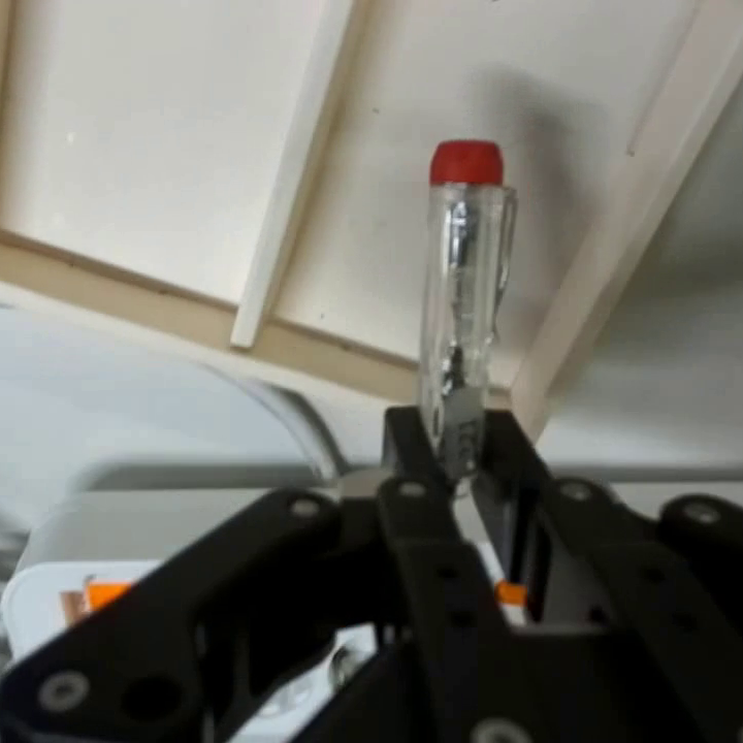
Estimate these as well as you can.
1. From this vantage point, how far off is the pen seen at (460,269)? No need to be exact.
6 in
2. From the image, estimate how long the pen seen at (460,269) really is. No need to be exact.
3 in
